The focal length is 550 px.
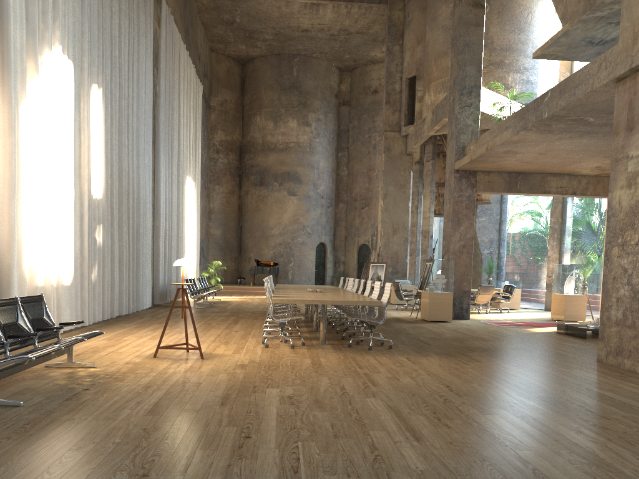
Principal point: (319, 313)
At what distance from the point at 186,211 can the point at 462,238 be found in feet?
33.5

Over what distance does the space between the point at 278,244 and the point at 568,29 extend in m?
17.8

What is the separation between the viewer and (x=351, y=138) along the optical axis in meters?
28.7

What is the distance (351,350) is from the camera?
27.1 feet

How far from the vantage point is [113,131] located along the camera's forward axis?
11.0 metres

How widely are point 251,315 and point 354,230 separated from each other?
52.1 ft

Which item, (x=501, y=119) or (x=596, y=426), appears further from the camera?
(x=501, y=119)

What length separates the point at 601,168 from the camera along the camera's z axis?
13.4 m

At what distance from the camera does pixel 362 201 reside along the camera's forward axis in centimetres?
2805

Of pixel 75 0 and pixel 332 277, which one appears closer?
pixel 75 0

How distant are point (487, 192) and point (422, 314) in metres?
3.60

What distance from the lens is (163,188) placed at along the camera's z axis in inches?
621

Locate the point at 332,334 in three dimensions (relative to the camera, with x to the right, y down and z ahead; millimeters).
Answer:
(249, 390, 10192)

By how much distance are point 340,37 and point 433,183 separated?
9.25 metres

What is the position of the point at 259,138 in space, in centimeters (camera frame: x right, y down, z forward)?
(-299, -868, 2720)

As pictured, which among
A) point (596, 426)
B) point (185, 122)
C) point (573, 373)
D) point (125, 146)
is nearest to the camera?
point (596, 426)

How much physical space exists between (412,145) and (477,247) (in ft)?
15.1

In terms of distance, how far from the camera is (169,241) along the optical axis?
16.7 m

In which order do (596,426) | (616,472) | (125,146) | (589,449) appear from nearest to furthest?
1. (616,472)
2. (589,449)
3. (596,426)
4. (125,146)

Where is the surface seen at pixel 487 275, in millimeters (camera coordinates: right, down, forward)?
(6418, -1437, 20929)

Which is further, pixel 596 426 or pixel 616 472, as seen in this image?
pixel 596 426

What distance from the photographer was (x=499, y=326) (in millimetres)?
12712

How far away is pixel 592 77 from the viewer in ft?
27.1
